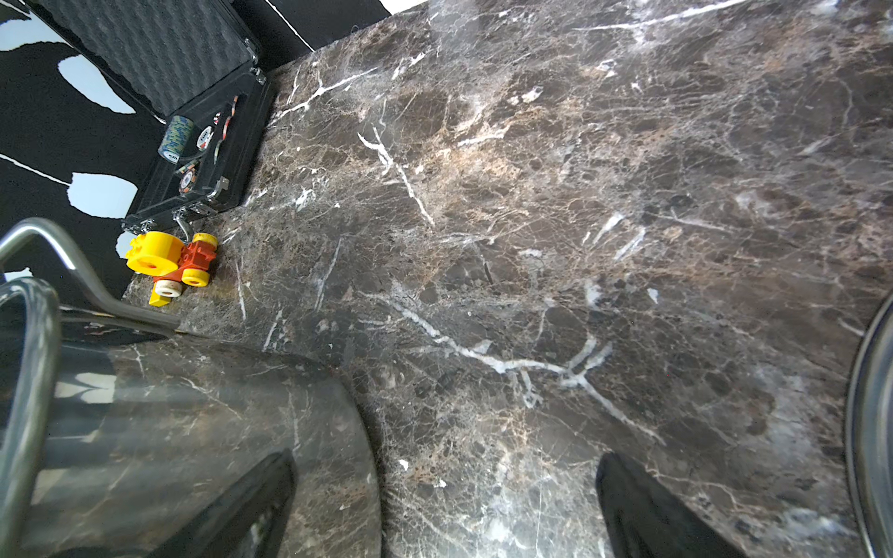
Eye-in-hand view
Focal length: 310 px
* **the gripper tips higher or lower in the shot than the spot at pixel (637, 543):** higher
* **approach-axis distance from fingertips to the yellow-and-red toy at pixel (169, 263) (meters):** 0.29
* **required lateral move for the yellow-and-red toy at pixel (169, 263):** left
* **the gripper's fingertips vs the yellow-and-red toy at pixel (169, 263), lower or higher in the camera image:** lower
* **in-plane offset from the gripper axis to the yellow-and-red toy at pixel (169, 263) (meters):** left: 0.33, down: 0.06
